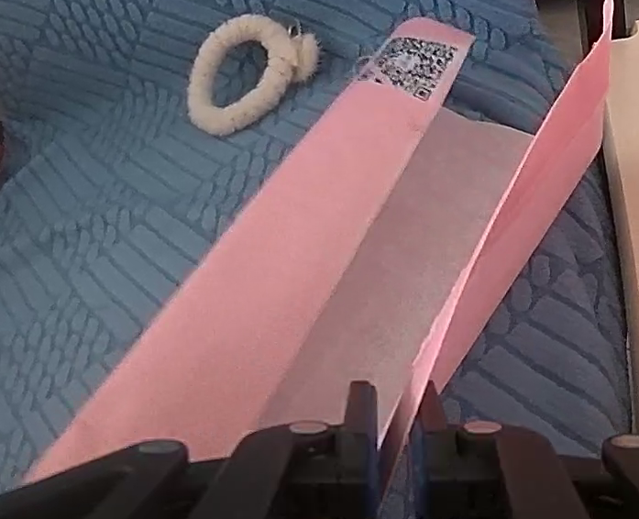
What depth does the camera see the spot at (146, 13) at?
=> 343mm, roughly.
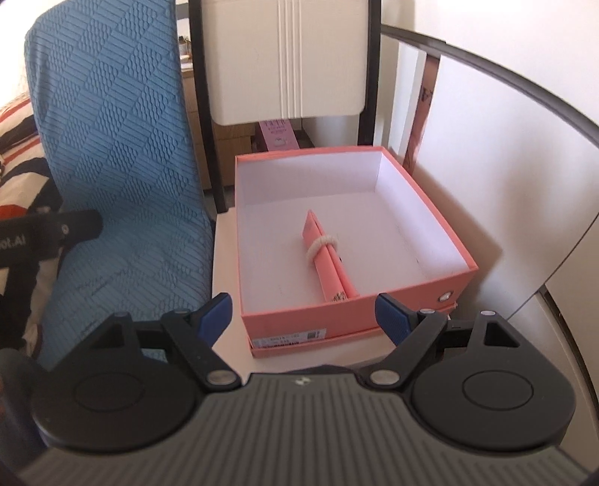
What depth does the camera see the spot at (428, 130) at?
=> 509mm, roughly.
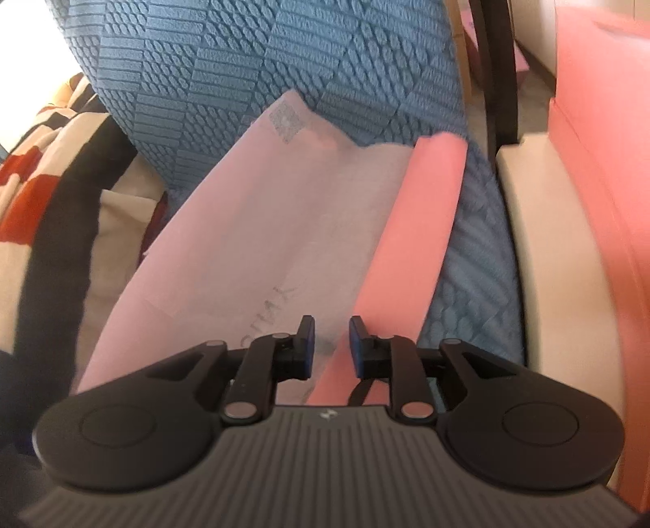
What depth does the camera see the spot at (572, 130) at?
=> 151mm, roughly.
